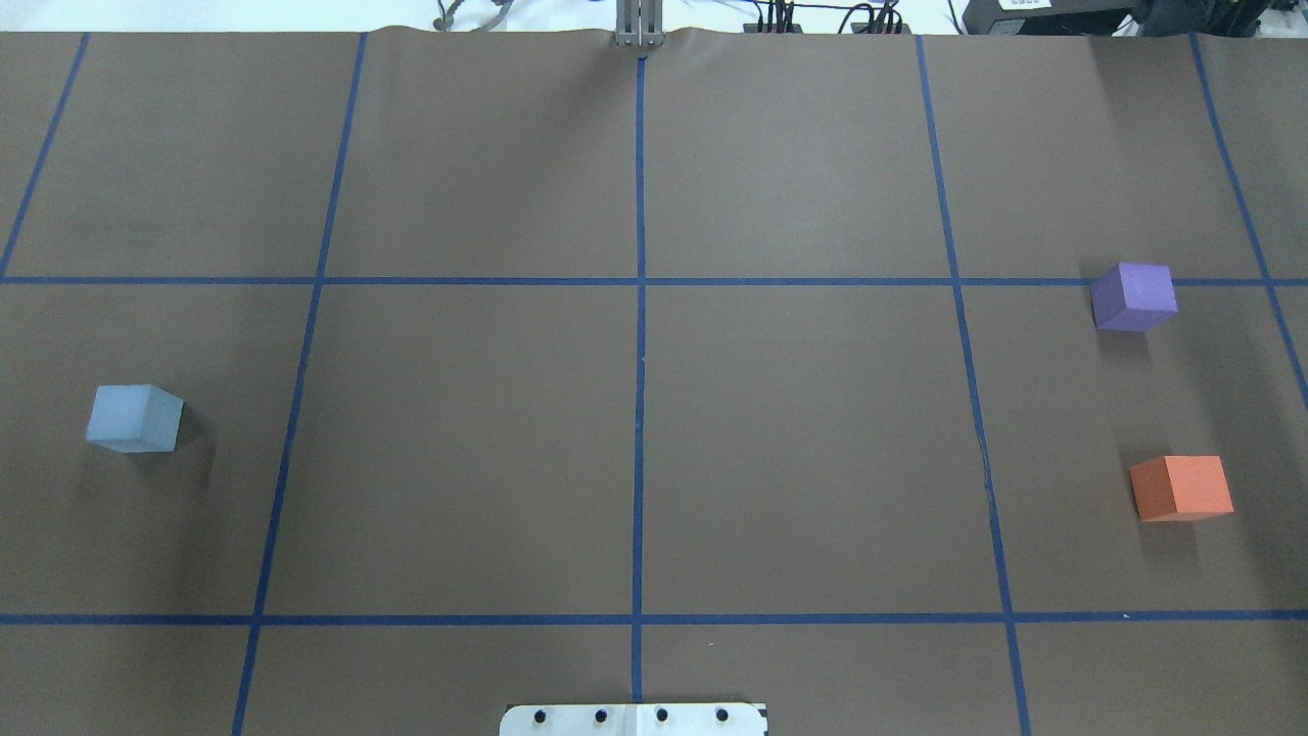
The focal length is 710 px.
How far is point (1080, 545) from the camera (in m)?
0.79
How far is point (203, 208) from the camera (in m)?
0.93
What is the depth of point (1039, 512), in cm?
80.2
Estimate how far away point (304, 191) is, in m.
0.94
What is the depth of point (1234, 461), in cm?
81.9
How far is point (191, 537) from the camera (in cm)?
78.4
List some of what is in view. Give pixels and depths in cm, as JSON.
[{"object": "purple foam block", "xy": [1124, 297], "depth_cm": 83.9}, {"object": "aluminium frame post", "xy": [639, 24], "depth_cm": 98.6}, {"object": "orange foam block", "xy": [1165, 489], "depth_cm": 76.4}, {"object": "black power adapter box", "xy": [982, 17], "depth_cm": 114.1}]
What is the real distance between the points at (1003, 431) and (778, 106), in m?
0.52
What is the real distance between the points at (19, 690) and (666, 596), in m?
0.66
